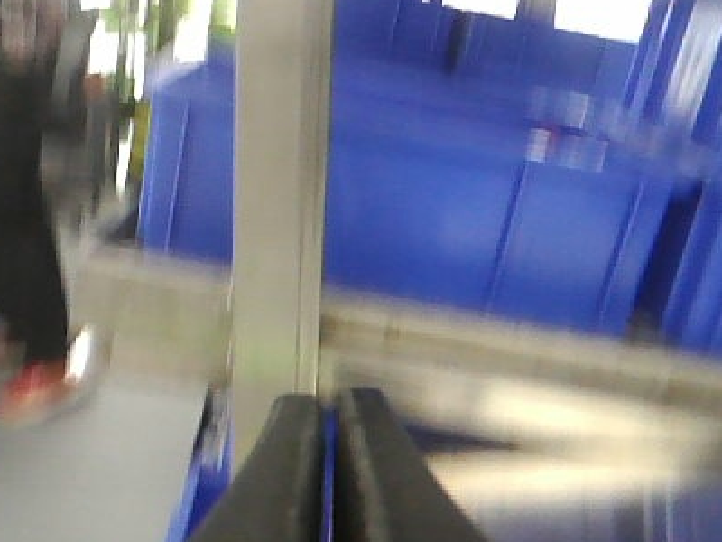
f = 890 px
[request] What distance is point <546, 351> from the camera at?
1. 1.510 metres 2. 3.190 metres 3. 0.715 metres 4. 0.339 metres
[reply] 3. 0.715 metres
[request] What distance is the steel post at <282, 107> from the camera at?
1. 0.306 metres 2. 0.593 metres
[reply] 2. 0.593 metres
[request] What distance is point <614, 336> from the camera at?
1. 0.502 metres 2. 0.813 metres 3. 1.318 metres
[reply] 2. 0.813 metres
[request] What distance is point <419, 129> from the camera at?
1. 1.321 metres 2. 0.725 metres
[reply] 2. 0.725 metres
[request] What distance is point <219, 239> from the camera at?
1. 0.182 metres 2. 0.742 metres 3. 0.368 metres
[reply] 2. 0.742 metres
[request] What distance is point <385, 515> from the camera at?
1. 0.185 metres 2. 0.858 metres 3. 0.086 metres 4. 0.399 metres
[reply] 3. 0.086 metres
